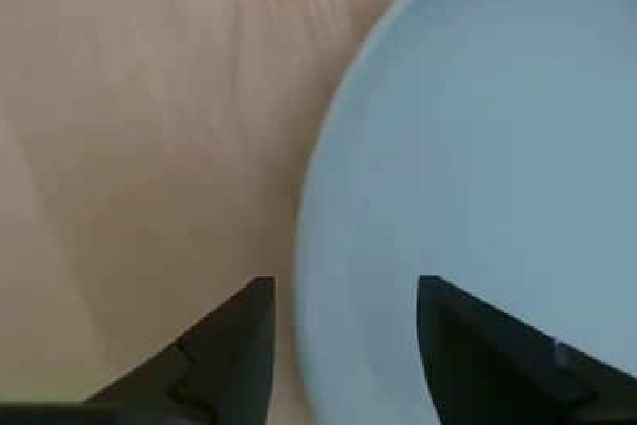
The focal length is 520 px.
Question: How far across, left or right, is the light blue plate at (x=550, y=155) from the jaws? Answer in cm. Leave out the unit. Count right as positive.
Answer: +6.0

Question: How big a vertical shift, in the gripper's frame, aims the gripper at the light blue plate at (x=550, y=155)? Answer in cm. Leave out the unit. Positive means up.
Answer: +1.8

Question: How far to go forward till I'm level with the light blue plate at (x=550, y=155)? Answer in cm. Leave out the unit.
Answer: 4.3

